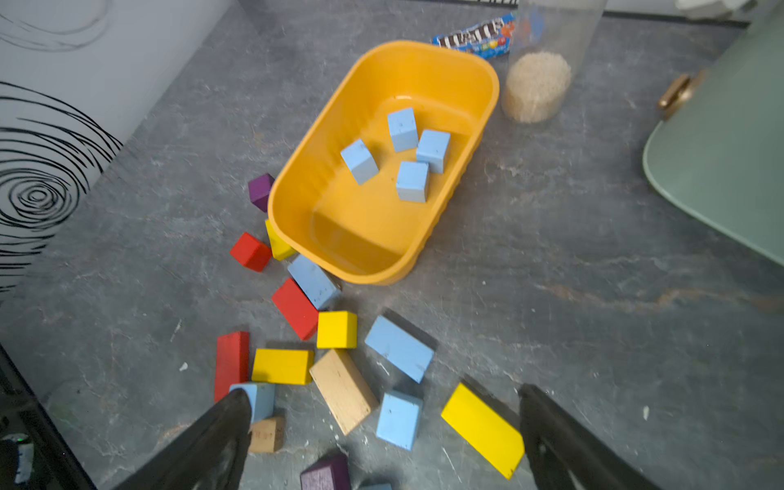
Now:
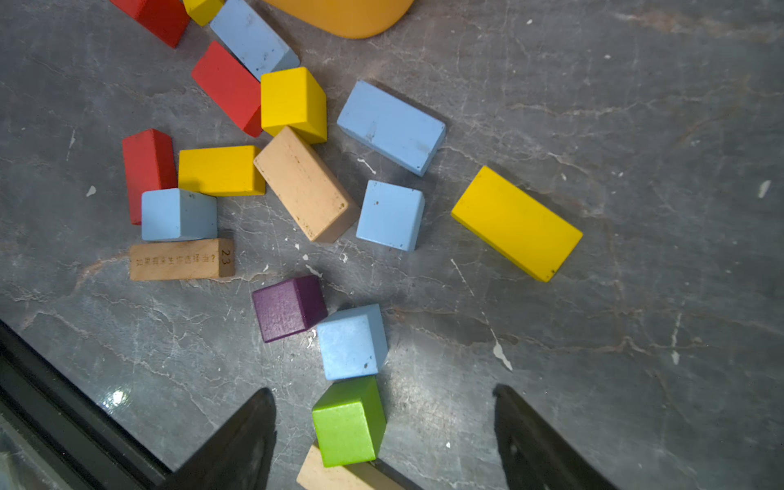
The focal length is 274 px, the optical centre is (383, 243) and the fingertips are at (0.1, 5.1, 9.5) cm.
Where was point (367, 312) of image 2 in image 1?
out of view
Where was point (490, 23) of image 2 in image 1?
[460, 280]
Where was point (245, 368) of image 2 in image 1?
out of view
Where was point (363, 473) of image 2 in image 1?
out of view
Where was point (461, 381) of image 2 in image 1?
out of view
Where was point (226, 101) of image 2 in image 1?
[291, 317]
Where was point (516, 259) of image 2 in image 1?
[486, 457]
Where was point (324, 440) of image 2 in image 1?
out of view
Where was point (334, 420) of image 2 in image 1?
out of view
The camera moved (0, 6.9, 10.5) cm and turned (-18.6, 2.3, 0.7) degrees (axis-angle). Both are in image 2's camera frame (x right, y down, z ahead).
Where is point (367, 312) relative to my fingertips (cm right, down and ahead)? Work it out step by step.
Same point in image 1: out of view, so can't triangulate
Estimated depth ≈ 14.8 cm
Right of the camera ≈ -0.9 cm
Down from the camera ≈ 3.5 cm
Offset = (right, down, depth) - fingertips = (-0.9, 3.5, 14.8) - (0.1, 5.1, 9.5) = (-1.0, -1.6, 5.3) cm
Between the fingers? no
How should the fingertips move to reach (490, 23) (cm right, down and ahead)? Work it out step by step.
Same point in image 1: (460, 280)
Lens distortion: small, but non-square pixels can throw off triangulation
Estimated depth ≈ 16.5 cm
Right of the camera ≈ 6.5 cm
Down from the camera ≈ -12.4 cm
Offset = (right, down, depth) - fingertips = (6.5, -12.4, 16.5) - (0.1, 5.1, 9.5) = (6.4, -17.5, 7.0) cm
Between the fingers? no
